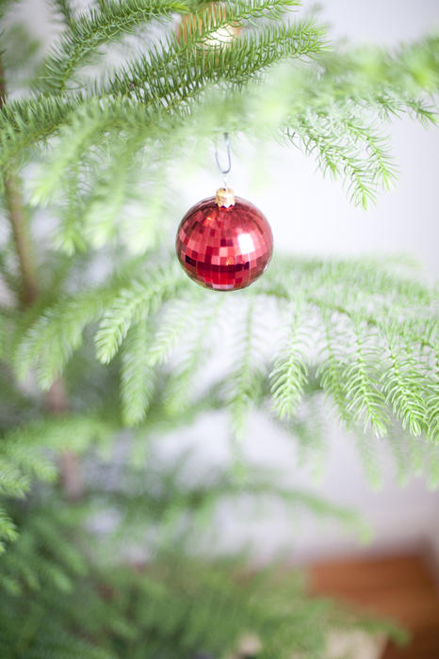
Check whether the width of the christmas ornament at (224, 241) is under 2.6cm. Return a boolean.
false
